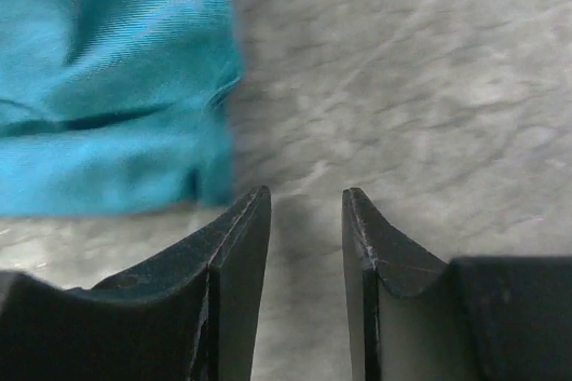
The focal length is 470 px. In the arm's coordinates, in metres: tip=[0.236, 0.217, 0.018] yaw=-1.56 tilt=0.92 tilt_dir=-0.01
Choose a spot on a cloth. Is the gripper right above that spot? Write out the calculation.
Cloth: at (51, 55)
Where the gripper would land: (306, 194)
Gap right in the image ≈ -0.084 m
Gap up in the image ≈ 0.045 m
Image right, in the arm's axes = (cos(yaw), sin(yaw)) = (cos(-1.56), sin(-1.56)) = (0.011, -1.000)
Image up, in the arm's axes = (-sin(yaw), cos(yaw)) = (1.000, 0.011)
Move = gap right * image right + gap up * image up = -0.084 * (0.011, -1.000) + 0.045 * (1.000, 0.011) = (0.044, 0.084) m
Goal = tip + move = (0.236, 0.217) + (0.044, 0.084) = (0.280, 0.301) m
Distance to move = sqrt(0.044^2 + 0.084^2) = 0.095 m
Lined up (within 0.02 m)? 0.095 >= 0.02, so no
